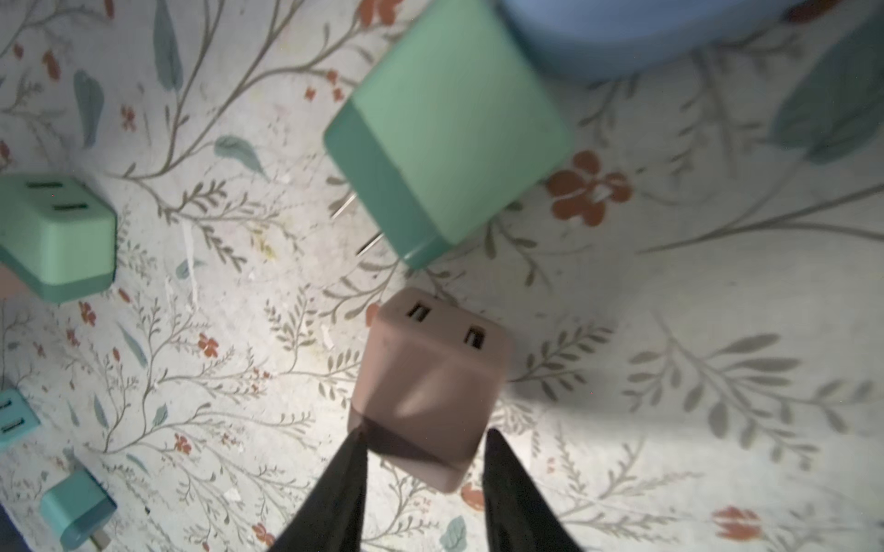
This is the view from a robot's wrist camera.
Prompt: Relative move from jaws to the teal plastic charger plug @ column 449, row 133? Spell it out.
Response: One centimetre to the right, eight centimetres up, one centimetre forward

